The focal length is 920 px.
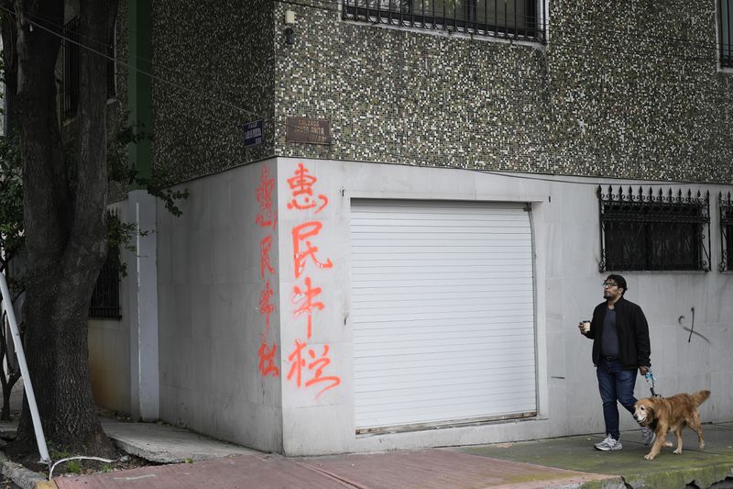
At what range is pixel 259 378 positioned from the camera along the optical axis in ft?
33.4

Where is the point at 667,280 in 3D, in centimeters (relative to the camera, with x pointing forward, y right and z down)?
(1241, 406, 48)

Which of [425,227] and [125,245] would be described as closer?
[425,227]

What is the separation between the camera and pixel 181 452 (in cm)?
976

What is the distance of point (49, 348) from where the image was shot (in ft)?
32.2

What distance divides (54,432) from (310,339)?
2848 mm

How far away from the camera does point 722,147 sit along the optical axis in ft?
42.9

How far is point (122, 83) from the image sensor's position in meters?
13.5

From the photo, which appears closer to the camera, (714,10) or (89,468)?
(89,468)

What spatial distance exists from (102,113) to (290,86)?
2044 mm

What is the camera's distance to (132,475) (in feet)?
29.6

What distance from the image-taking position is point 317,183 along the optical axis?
1011 centimetres

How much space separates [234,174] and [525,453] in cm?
463

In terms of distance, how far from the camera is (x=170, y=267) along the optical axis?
41.0 ft

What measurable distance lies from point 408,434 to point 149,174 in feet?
17.9

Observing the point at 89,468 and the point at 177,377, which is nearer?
the point at 89,468

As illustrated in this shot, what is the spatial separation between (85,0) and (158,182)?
2631mm

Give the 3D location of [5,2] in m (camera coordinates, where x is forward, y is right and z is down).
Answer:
(10.46, -4.11, -2.75)

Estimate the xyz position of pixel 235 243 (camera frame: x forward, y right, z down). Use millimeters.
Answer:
(10789, -1532, -11)

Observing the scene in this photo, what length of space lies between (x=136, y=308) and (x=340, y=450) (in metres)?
4.25

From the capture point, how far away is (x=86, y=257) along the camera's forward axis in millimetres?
9750
